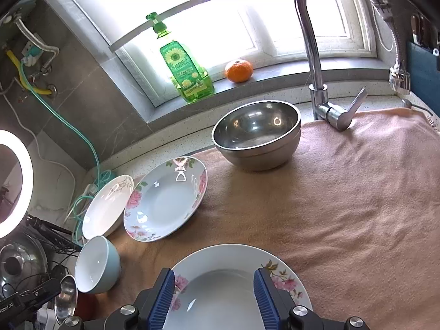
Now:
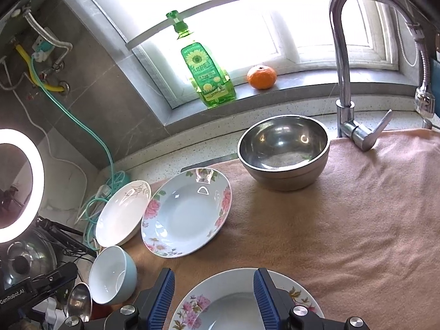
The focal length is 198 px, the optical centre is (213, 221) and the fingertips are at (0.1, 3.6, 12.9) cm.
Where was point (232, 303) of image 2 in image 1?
[210, 281]
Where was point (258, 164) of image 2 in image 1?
[232, 147]
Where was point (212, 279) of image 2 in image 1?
[189, 259]
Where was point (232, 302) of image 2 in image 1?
[210, 280]
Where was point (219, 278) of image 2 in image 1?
[196, 257]
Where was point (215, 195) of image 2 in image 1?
[192, 182]
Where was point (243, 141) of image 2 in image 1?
[217, 127]
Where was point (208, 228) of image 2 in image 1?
[186, 212]
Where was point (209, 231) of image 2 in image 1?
[186, 214]
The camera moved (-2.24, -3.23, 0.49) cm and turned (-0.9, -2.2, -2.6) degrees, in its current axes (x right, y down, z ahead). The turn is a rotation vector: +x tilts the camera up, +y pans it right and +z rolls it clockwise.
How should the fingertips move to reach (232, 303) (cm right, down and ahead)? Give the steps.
Same point in image 1: (210, 281)
Lens distortion: too large to triangulate
Depth by eye ≈ 23.2 cm
Right of the camera ≈ 2.4 cm
Down from the camera ≈ 10.3 cm
From the fingertips = (right, down, depth) - fingertips = (2.4, 10.3, 23.2) - (0.1, 3.6, 12.9) = (2.3, 6.7, 10.3) cm
Between the fingers? no
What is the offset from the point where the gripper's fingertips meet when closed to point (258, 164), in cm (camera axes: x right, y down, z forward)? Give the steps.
Same point in image 1: (232, 147)
Lens distortion: small
With the camera's turn undone = (232, 147) rotated by (0.9, 2.2, 2.6) degrees = (243, 144)
Disparity in y = 144 - 164 = -20 px
Pixels from centre = 144 - 221 = -77 px
Depth = (focal length * move down - pixels from centre * move ahead) / disparity = (198 * (-3.23) - (-77) * 0.49) / (-20) = (-639.54 - (-37.73)) / (-20) = -601.81 / (-20) = 30.1 cm
Right of the camera ≈ 7.2 cm
Down from the camera ≈ -9.2 cm
From the fingertips = (right, down, depth) - fingertips = (7.2, -9.2, 30.1) - (0.1, 3.6, 12.9) = (7.1, -12.8, 17.2) cm
Between the fingers? no
